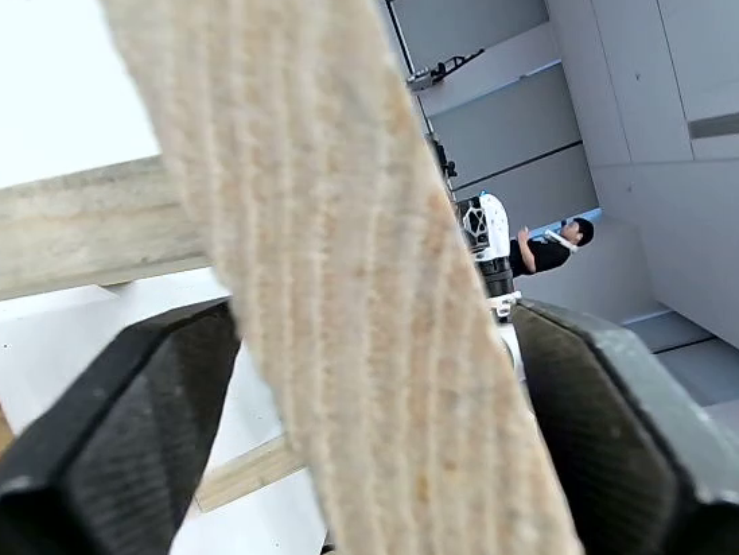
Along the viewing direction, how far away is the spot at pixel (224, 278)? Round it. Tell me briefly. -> The camera is 0.06 m from the spot at pixel (224, 278).
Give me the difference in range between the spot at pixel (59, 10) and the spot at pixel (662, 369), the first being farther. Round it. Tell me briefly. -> By about 0.28 m.
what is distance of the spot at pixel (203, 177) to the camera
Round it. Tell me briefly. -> Its depth is about 0.06 m.
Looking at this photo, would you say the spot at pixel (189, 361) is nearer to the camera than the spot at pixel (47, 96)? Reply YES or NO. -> YES
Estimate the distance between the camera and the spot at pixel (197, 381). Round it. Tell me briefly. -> The spot at pixel (197, 381) sits about 0.07 m away.
